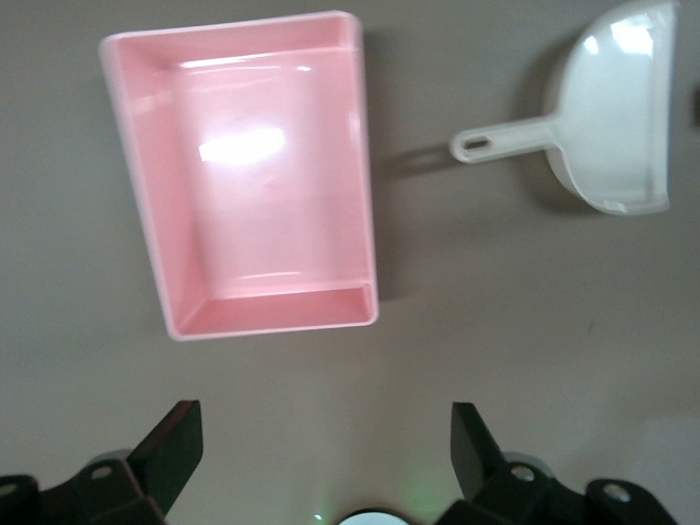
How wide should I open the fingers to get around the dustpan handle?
3.4 cm
